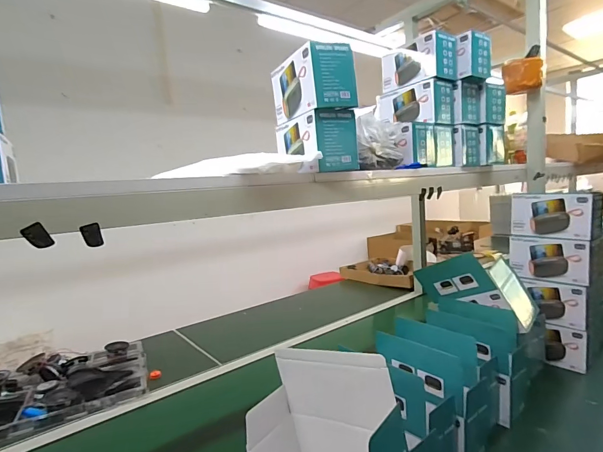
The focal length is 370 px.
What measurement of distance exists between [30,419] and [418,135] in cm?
108.7

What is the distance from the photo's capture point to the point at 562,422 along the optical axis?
846 millimetres

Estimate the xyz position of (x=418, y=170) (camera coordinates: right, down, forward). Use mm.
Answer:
(258, -123, 799)

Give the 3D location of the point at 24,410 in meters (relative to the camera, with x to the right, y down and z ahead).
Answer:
(-0.638, 0.426, 0.860)

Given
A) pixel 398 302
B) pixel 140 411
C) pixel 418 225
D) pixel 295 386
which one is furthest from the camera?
pixel 418 225

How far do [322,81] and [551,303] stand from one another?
0.782 meters

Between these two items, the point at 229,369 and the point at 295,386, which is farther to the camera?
the point at 229,369

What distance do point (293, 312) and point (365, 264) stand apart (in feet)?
1.785

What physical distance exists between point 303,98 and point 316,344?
2.537 feet

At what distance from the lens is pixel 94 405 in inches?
35.20

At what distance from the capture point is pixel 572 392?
0.858 metres

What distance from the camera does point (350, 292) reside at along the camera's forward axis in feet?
6.209

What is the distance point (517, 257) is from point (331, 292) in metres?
1.038

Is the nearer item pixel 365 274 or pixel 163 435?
pixel 163 435

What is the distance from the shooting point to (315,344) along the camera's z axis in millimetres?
1140

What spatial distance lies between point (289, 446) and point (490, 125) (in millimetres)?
901

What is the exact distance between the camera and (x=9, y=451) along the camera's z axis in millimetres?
791

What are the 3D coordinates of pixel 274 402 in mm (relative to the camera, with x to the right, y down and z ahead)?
(-35, 237, 491)

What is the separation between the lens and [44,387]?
37.57 inches

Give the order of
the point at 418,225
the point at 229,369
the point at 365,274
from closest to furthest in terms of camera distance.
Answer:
the point at 229,369, the point at 418,225, the point at 365,274

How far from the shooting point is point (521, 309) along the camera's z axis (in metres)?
0.776

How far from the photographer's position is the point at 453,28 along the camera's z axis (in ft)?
4.991

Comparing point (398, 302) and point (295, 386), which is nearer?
point (295, 386)
